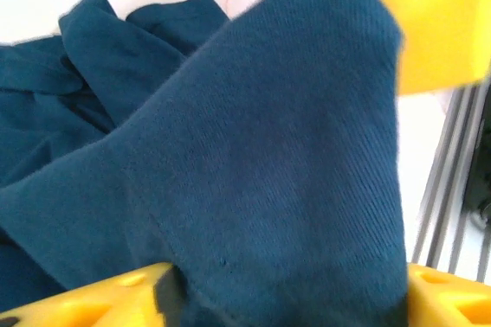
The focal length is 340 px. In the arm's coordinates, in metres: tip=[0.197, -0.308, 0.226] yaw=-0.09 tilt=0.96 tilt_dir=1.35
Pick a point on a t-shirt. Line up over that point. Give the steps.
T-shirt: at (260, 180)
Going straight down, the gripper lands at: (283, 280)
Gap right in the picture: about -0.011 m
Gap up in the picture: about 0.017 m
Picture right, in the arm's axes = (cos(yaw), sin(yaw)) = (cos(-0.09), sin(-0.09)) = (0.996, -0.090)
Picture up, in the arm's axes = (-sin(yaw), cos(yaw)) = (0.090, 0.996)
Move = gap right * picture right + gap up * picture up = -0.011 * (0.996, -0.090) + 0.017 * (0.090, 0.996) = (-0.009, 0.018) m
Target = tip + move = (0.197, -0.308) + (-0.009, 0.018) = (0.188, -0.290) m
Distance to move = sqrt((-0.009)^2 + 0.018^2) = 0.02012 m
Already lined up (within 0.02 m)? 0.02012 >= 0.02, so no
